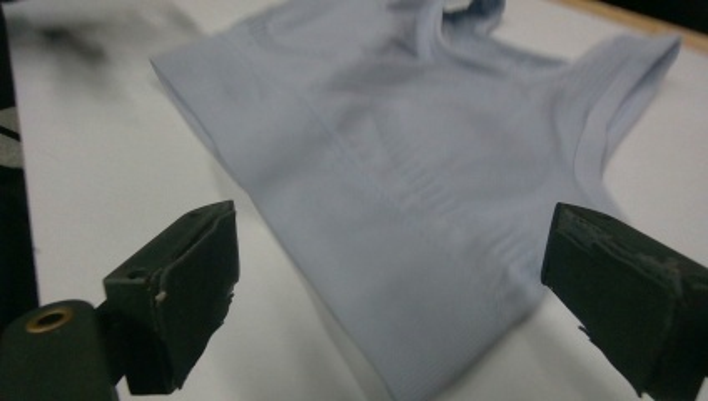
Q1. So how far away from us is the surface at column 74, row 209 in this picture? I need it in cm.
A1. 20.2 cm

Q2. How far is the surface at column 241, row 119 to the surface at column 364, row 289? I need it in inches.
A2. 5.5 in

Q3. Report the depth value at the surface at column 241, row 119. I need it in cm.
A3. 23.2 cm

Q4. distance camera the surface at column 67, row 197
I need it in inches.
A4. 8.2 in

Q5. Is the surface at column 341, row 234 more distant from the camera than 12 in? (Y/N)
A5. N

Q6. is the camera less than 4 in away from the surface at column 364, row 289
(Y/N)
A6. N

